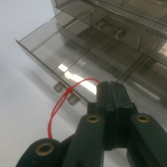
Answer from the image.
Which is closer to the camera if you compare the spot at pixel (64, 47) and the spot at pixel (103, 71)? -> The spot at pixel (103, 71).
As seen in the photo, which lies farther from the camera: the spot at pixel (122, 132) or the spot at pixel (83, 8)? -> The spot at pixel (83, 8).
Camera-wise, the spot at pixel (133, 28) or the spot at pixel (85, 108), which is closer? -> The spot at pixel (133, 28).
